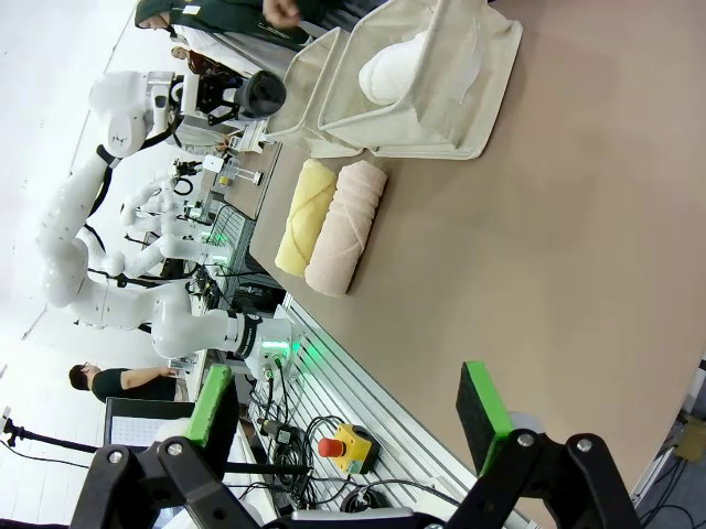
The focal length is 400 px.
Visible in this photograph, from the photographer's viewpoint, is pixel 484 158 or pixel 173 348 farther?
pixel 173 348

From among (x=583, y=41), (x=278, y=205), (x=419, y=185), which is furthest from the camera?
(x=278, y=205)

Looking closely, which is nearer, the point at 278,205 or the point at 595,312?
the point at 595,312

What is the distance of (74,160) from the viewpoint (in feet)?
14.106

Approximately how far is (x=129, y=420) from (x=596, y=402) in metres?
1.356

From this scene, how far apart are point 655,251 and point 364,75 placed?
1.704 ft

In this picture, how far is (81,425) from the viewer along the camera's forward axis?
10.466 ft

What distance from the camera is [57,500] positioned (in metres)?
2.384

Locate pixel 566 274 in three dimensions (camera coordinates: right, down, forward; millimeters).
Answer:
(196, 2, 336)

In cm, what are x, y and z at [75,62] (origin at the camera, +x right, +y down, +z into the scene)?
(-378.3, -287.0, 397.6)

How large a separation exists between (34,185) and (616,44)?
596.5 cm

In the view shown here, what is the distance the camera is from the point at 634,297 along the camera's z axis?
274mm

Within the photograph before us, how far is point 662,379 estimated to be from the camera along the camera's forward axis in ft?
0.775

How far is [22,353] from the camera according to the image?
3.542 meters

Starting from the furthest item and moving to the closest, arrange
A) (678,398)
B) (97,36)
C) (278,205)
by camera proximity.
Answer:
(97,36)
(278,205)
(678,398)

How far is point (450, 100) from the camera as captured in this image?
1.385ft

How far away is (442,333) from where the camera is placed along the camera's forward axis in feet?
1.495

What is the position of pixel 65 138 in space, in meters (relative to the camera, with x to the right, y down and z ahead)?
(-3.842, -1.799, 4.173)

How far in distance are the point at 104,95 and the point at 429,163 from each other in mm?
622

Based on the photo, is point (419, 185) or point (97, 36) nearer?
point (419, 185)

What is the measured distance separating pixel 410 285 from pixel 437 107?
9.08 inches

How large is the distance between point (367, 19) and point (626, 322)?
59.7 cm

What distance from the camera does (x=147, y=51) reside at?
14.741 feet
